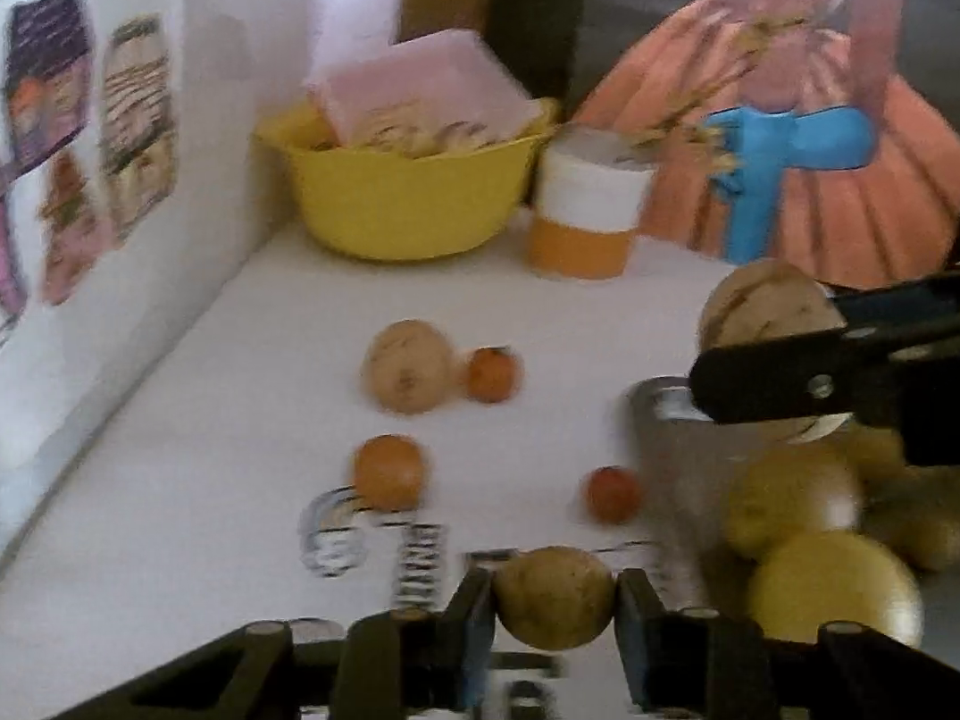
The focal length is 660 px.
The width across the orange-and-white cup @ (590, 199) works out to 0.076 m.
